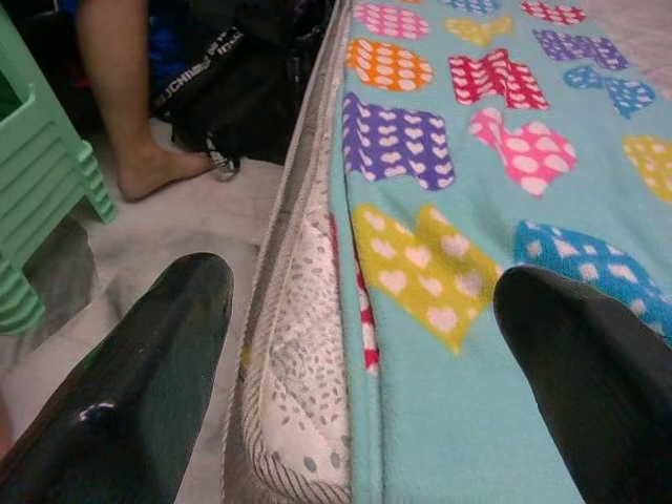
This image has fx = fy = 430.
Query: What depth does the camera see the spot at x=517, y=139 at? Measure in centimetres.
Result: ~47.2 cm
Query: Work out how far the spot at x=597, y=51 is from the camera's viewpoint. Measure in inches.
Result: ~27.8 in
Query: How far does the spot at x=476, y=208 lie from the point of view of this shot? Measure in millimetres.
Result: ~370 mm
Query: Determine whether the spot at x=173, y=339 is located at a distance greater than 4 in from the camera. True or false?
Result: false
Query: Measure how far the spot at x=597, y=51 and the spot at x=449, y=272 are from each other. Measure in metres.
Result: ~0.623 m
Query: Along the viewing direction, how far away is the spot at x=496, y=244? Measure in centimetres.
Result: ~34.5 cm
